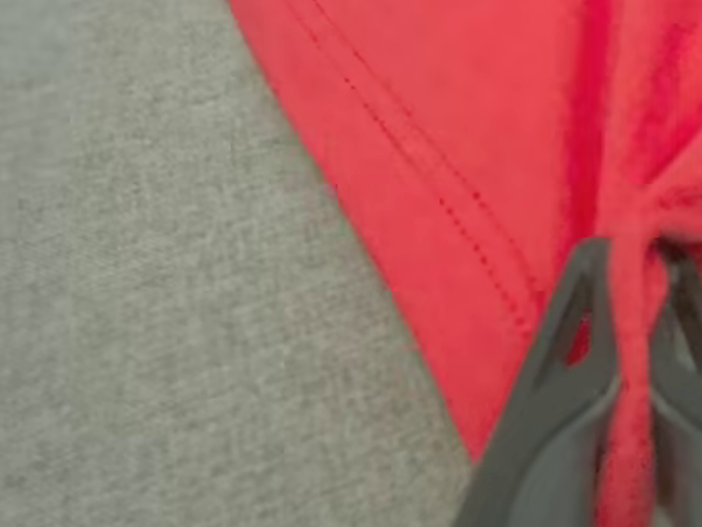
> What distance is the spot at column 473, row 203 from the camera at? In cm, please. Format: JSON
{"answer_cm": 13.3}
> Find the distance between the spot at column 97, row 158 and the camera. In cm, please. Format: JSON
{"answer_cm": 16.9}
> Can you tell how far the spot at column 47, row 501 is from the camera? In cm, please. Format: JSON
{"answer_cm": 12.6}
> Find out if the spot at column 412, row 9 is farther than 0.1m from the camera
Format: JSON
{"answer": true}
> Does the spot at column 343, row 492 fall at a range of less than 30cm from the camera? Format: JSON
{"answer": true}
